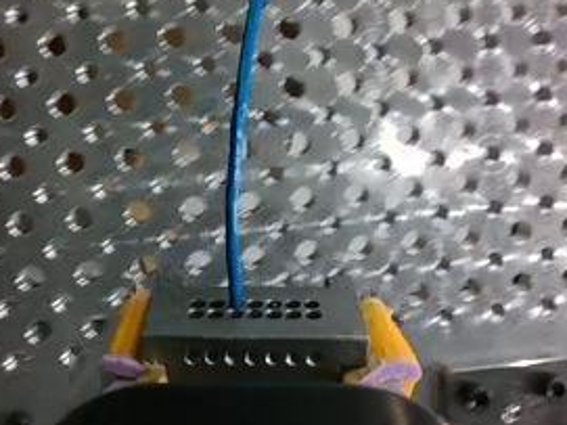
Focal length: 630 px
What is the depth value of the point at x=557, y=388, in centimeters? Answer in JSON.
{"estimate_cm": 24.6}
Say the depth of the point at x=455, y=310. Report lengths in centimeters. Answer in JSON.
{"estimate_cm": 24.2}
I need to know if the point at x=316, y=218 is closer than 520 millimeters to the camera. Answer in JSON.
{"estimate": true}
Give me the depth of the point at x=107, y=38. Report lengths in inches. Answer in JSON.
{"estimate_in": 8.3}
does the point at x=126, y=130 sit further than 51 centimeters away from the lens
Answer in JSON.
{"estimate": false}
